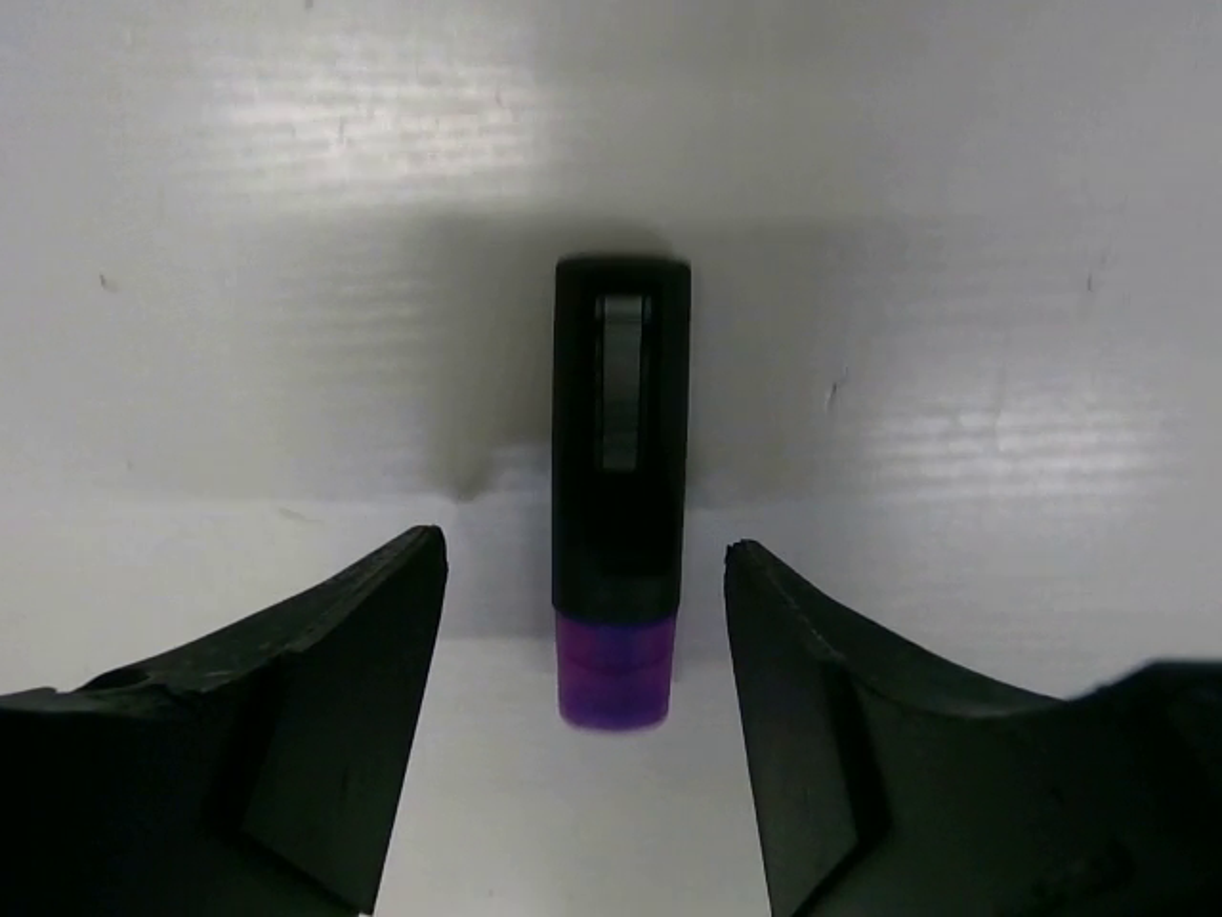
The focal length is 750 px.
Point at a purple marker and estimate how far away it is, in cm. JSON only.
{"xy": [621, 306], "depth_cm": 13.1}
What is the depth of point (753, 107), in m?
0.127
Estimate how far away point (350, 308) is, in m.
0.142
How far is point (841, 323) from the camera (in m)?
0.144
